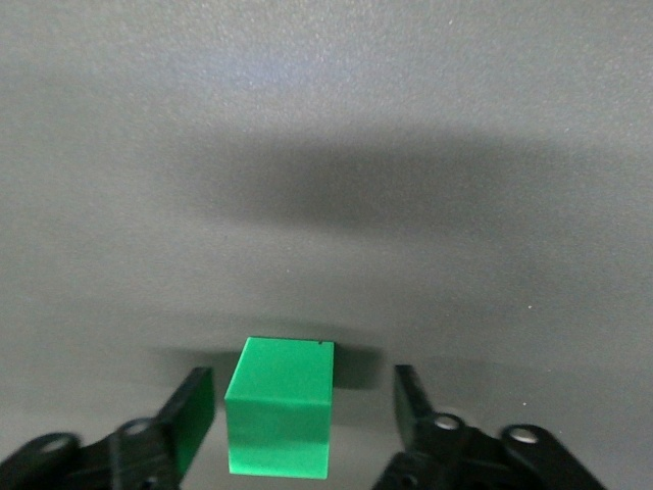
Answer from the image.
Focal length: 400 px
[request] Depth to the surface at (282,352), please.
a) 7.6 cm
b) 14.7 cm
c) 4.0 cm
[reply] b
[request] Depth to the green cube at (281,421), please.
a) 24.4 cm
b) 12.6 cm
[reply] b
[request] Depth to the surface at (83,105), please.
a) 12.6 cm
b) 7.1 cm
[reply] a
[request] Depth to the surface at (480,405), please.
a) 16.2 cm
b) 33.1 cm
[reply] a
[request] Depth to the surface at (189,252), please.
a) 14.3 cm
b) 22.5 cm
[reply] a
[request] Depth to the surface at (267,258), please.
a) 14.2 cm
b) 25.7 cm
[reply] a
